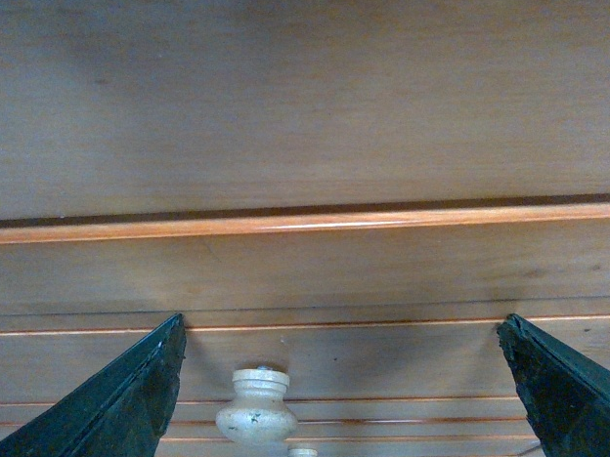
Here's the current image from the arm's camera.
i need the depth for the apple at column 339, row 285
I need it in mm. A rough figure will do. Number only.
Not in the image.
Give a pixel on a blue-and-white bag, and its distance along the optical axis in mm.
Not found.
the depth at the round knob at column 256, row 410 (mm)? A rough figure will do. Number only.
111
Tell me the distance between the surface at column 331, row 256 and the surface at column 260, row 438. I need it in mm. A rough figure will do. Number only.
70
